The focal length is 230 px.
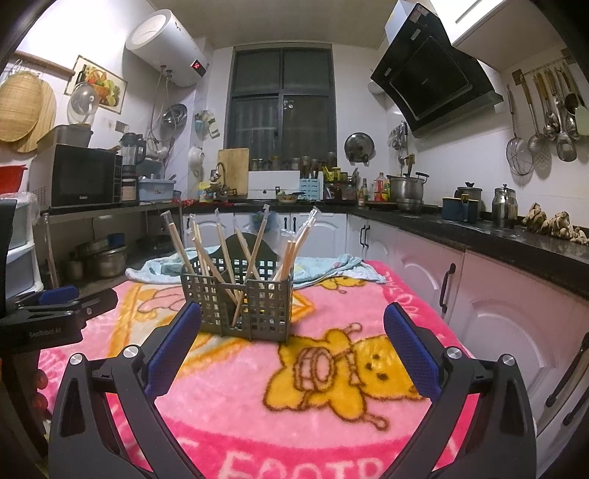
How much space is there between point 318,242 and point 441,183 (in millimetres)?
961

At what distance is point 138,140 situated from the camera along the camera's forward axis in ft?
3.305

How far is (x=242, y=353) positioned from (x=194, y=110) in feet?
7.208

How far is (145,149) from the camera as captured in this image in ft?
3.527

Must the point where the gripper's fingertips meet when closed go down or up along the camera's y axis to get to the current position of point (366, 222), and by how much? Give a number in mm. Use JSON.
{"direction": "up", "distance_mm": 140}

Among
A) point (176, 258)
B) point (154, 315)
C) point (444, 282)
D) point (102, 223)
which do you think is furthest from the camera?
point (102, 223)

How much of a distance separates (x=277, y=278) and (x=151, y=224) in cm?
173.4

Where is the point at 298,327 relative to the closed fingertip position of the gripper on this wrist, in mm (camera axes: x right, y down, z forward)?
(10, 113, 246)

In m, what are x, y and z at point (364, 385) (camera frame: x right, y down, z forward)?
(0.090, 0.179, 0.231)

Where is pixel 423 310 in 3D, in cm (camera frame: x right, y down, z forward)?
(27.4, 14.4, 39.9)

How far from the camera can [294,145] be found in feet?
7.041

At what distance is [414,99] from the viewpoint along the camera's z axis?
1.102m

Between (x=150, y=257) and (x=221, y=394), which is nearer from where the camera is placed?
(x=221, y=394)

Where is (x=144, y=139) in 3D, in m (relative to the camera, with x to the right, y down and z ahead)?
(-1.220, -0.845, 1.437)

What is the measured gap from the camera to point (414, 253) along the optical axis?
2.114ft

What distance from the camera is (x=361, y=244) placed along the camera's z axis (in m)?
1.221

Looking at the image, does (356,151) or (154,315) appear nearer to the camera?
(154,315)

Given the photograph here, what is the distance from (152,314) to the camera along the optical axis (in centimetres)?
38.2

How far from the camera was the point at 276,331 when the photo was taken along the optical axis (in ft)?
1.076

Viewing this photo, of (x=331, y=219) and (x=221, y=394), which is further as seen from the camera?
(x=331, y=219)

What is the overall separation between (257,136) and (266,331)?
2274 mm

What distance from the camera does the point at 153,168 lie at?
4.588ft

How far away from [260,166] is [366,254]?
144.2 centimetres

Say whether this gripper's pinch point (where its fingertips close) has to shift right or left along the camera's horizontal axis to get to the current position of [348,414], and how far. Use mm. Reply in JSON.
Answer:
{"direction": "right", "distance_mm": 59}

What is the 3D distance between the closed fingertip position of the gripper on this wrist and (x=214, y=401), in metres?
0.186

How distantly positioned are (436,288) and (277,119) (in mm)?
2227

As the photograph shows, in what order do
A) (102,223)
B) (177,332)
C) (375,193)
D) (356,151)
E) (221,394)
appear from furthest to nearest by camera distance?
(356,151), (375,193), (102,223), (221,394), (177,332)
